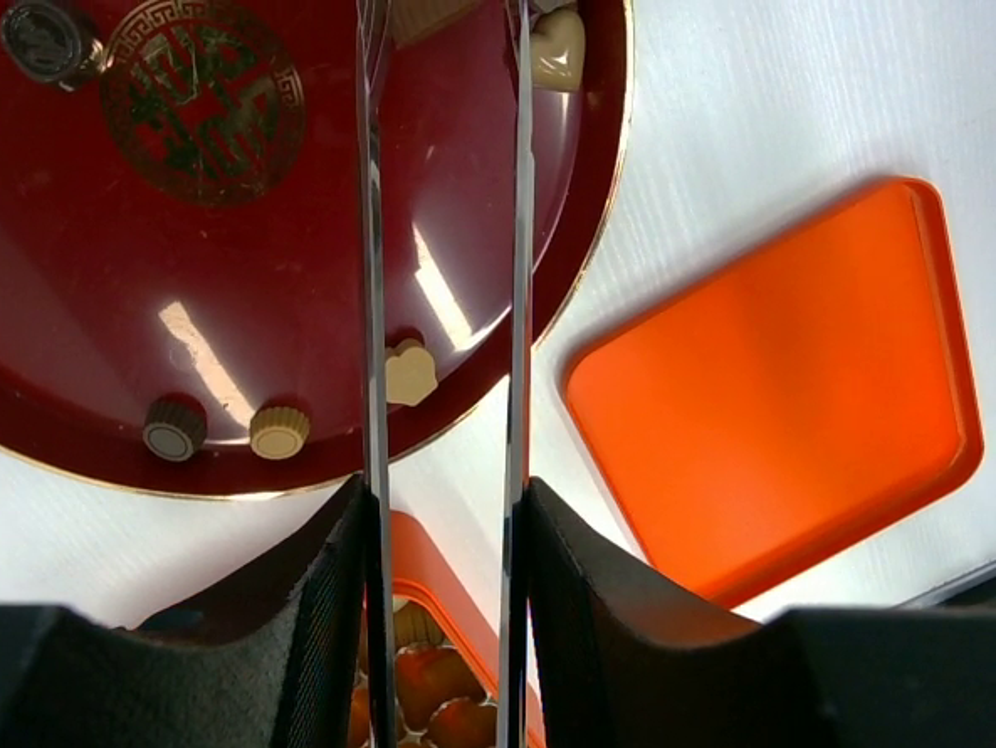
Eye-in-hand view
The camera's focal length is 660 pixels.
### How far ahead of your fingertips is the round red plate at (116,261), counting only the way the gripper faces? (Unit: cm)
12.4

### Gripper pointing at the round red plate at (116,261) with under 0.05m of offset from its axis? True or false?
false

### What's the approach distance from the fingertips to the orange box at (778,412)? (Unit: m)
0.126

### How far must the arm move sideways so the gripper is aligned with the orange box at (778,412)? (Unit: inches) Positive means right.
6.5

